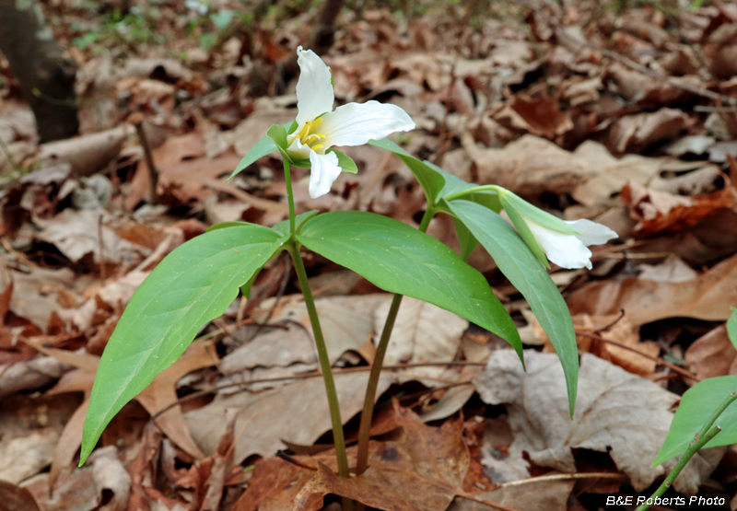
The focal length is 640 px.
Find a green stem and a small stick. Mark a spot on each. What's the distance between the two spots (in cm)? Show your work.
Green stem: pixel (378, 369), depth ≈ 29.0 cm
Small stick: pixel (563, 478), depth ≈ 30.4 cm
Difference across the image ≈ 10.3 cm
Depth difference = 30.4 - 29.0 = 1.4 cm
Straight-line distance = √(difference across the image² + depth difference²) = √(10.3² + 1.4²) = 10.4 cm
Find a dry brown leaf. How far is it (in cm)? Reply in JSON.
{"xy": [594, 420], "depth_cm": 32.5}
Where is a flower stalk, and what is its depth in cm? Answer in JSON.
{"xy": [317, 336], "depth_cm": 27.1}
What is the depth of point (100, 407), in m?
0.213
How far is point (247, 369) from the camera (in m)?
0.420
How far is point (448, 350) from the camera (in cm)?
40.4
